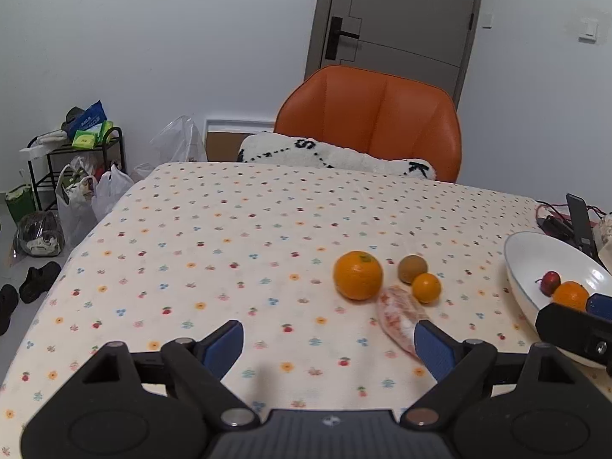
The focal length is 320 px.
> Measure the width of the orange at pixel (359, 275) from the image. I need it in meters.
I'd put it at 0.039 m.
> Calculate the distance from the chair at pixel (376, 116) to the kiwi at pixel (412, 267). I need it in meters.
0.636 m
